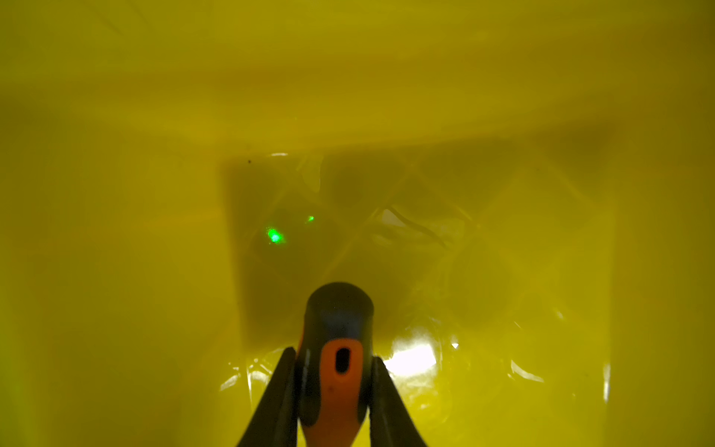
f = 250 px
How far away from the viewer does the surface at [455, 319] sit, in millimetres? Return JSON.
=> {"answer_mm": 107}
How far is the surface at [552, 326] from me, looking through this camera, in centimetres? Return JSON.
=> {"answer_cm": 10.2}
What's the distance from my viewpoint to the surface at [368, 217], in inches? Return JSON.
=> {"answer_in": 3.9}
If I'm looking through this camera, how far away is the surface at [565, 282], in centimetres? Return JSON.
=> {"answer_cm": 9.8}
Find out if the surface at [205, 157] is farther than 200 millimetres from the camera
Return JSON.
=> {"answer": false}
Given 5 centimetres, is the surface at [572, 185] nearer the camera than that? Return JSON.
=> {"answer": false}
